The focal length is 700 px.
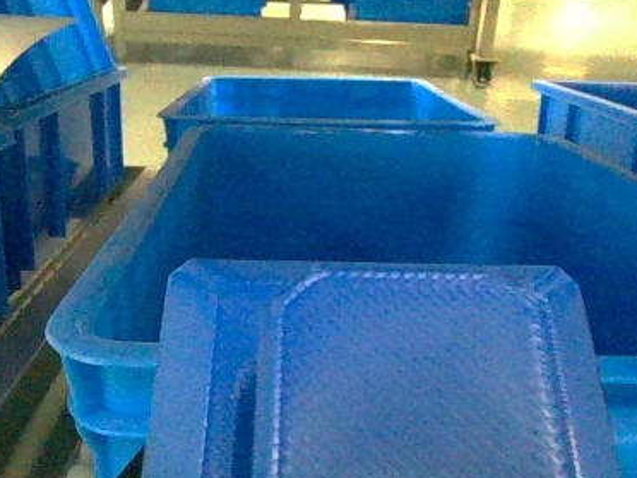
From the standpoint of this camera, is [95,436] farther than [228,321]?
Yes

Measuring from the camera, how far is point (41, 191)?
0.71 m

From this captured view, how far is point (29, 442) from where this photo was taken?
0.43 metres

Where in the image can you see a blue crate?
(245, 225)

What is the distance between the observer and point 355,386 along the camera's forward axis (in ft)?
0.20

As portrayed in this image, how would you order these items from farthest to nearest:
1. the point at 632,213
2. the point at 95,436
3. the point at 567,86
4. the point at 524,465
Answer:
1. the point at 567,86
2. the point at 632,213
3. the point at 95,436
4. the point at 524,465

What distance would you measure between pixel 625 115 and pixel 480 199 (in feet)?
0.84

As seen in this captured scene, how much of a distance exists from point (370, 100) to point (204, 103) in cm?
26.2

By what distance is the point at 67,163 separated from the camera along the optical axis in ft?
2.59

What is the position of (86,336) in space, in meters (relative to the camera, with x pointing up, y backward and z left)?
(-0.031, -0.212, 0.072)

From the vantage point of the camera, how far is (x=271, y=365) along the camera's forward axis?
0.06 m

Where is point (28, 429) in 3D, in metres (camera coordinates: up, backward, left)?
(-0.124, -0.438, 0.189)

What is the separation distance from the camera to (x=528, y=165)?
61.8cm

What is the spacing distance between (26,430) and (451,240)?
390 millimetres

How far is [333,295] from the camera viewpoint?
6.4cm

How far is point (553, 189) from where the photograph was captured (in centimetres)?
58.5

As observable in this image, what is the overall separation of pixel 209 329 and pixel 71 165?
789mm

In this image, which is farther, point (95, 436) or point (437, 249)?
point (437, 249)
